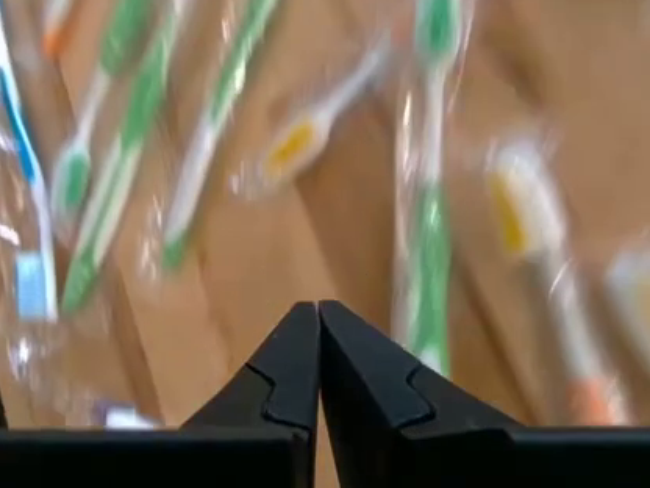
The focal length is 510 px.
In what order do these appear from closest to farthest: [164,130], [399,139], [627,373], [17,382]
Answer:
[627,373] → [399,139] → [164,130] → [17,382]

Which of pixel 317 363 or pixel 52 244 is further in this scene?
pixel 52 244

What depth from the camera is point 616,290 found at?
0.140 m

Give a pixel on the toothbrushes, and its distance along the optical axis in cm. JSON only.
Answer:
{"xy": [430, 185], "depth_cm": 15.6}

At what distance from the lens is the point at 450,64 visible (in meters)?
0.158

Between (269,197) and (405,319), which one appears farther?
(269,197)

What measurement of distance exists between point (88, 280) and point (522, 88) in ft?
0.588

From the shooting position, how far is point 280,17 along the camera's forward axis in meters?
0.180

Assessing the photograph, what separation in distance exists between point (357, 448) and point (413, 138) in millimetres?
107

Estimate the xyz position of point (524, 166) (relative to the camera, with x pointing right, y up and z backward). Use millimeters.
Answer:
(56, 22, -150)

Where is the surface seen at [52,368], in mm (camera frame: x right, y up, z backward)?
(-122, -56, -216)

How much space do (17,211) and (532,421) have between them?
227 mm

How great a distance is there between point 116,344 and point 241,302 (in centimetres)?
6.3

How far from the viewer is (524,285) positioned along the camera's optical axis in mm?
149

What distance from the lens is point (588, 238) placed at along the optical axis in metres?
0.144

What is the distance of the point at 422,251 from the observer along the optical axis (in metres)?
0.156

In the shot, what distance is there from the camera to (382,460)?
66 millimetres

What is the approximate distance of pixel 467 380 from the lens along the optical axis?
15.4cm
